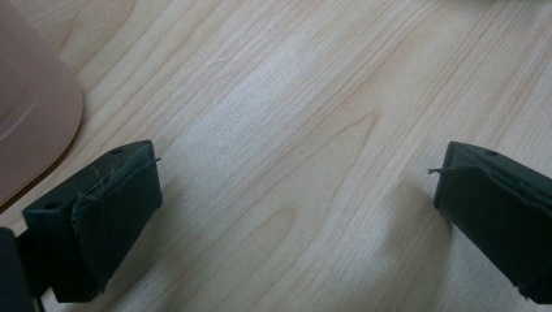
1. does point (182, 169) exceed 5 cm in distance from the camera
Yep.
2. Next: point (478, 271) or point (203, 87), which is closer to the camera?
point (478, 271)
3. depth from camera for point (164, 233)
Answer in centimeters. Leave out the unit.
9.1
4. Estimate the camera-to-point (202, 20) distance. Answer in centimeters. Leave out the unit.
12.7
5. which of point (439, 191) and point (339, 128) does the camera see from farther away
point (339, 128)
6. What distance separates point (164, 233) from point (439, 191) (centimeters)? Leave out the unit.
8.7
